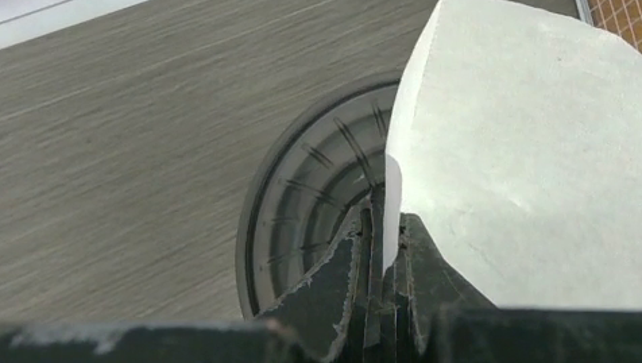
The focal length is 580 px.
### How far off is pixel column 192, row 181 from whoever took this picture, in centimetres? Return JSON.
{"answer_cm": 37.0}

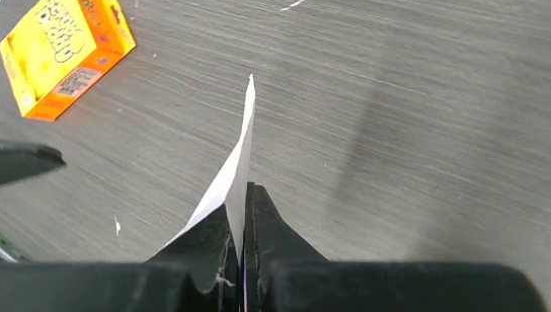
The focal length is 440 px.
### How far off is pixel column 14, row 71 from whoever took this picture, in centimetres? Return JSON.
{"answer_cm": 48.6}

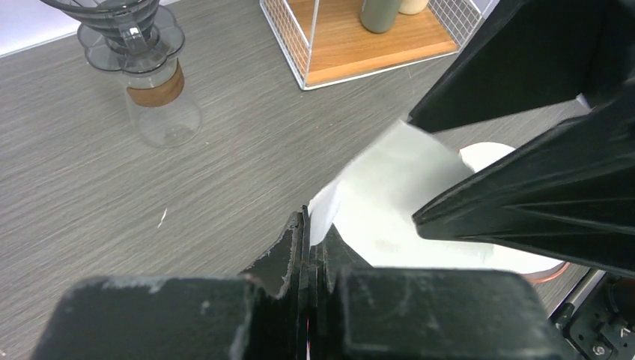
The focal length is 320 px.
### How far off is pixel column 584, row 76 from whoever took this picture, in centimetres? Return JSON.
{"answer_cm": 14.2}

